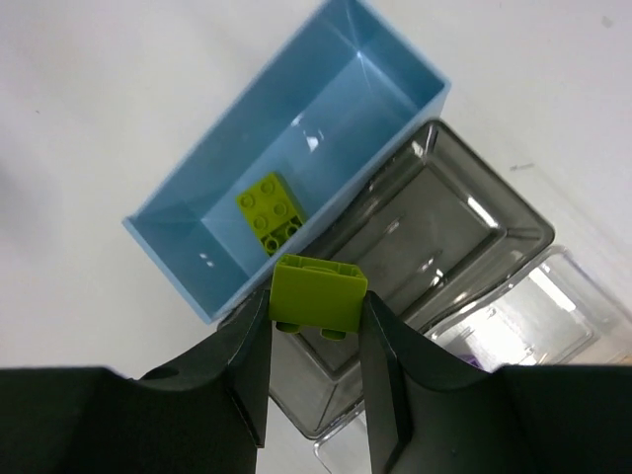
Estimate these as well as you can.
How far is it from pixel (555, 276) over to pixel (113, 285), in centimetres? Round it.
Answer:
31 cm
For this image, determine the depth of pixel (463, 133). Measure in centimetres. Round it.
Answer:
24 cm
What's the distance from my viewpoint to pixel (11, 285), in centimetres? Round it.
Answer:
32 cm
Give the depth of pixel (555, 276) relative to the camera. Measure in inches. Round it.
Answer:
9 in
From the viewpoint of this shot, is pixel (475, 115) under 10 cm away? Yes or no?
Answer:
no
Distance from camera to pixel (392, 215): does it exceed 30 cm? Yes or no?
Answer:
no
